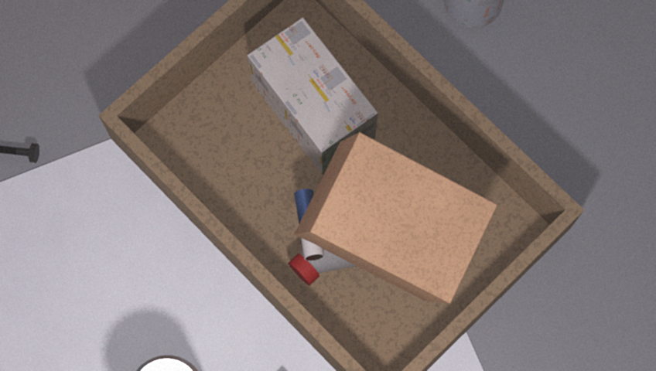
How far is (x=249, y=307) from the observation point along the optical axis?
1265 millimetres

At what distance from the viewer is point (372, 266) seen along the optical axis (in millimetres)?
1145

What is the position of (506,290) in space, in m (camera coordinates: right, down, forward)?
(0.167, 0.098, 1.237)

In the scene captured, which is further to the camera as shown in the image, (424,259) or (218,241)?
(218,241)

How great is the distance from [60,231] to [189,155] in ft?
0.48

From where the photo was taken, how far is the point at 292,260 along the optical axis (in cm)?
123.4

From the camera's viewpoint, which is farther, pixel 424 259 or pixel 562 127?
pixel 562 127

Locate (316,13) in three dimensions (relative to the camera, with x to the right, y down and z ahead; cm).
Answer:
(-1.2, -17.5, 134.2)

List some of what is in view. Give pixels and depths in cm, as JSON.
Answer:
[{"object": "box", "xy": [310, 92], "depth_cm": 123.5}]

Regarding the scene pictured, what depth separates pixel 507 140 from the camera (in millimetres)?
1230

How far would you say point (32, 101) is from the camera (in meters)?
1.32

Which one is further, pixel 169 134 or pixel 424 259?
pixel 169 134

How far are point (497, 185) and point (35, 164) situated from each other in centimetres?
45.7

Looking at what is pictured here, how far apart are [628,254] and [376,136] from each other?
0.890 feet

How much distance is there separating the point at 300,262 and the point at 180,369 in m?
0.17

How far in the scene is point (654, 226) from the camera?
128.6 cm

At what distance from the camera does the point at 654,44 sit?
1.34m

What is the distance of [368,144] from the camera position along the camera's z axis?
1.13 m
